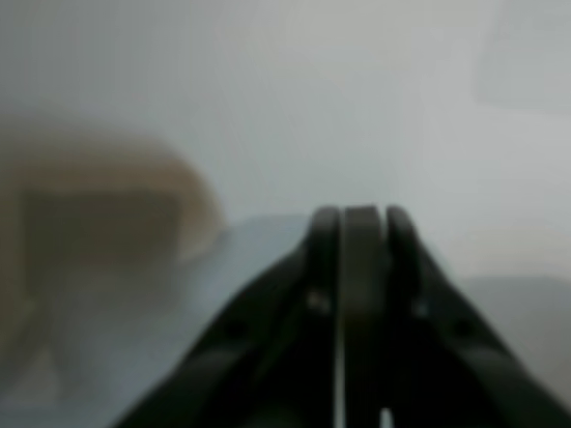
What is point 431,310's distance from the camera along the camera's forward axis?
8.7cm

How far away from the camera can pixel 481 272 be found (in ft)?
0.509

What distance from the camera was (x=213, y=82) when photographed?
0.172 metres

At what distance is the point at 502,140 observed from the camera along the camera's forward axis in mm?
149

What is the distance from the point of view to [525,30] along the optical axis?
14.5cm

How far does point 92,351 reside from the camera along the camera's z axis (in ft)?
0.645

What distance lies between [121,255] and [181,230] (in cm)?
2.3

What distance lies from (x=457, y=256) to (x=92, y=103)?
0.119 meters

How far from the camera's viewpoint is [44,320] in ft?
0.656

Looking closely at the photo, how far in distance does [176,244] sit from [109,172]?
0.030 m

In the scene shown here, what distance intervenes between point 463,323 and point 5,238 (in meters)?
0.167

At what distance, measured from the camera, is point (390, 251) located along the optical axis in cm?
10.5

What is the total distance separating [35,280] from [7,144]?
0.045 meters

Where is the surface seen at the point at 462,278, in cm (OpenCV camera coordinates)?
(5.1, 1.8, 15.7)

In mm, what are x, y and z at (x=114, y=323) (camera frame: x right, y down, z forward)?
(-56, 37, 193)

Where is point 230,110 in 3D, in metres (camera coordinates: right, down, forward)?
(-0.015, -0.030, 0.172)

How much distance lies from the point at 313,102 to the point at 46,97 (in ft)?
0.278

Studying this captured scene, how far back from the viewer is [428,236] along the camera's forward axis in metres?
0.158
